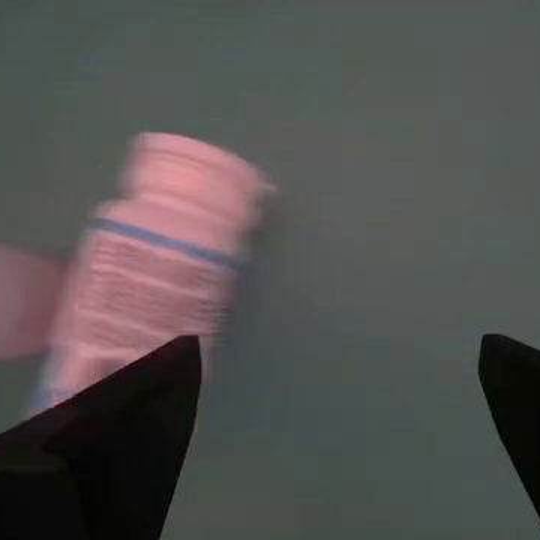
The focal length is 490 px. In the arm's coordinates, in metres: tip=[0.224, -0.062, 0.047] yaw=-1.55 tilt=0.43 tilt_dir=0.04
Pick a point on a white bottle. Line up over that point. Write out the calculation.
White bottle: pixel (146, 297)
Where the gripper would land: (329, 342)
Gap right in the image ≈ -0.053 m
Gap up in the image ≈ 0.015 m
Image right, in the arm's axes = (cos(yaw), sin(yaw)) = (cos(-1.55), sin(-1.55)) = (0.021, -1.000)
Image up, in the arm's axes = (-sin(yaw), cos(yaw)) = (1.000, 0.021)
Move = gap right × image right + gap up × image up = -0.053 × (0.021, -1.000) + 0.015 × (1.000, 0.021) = (0.014, 0.053) m
Target = tip + move = (0.224, -0.062) + (0.014, 0.053) = (0.238, -0.009) m
Length of the move = √(0.014² + 0.053²) = 0.055 m
Lined up to begin with (within 0.02 m)? 0.055 ≥ 0.02, so no
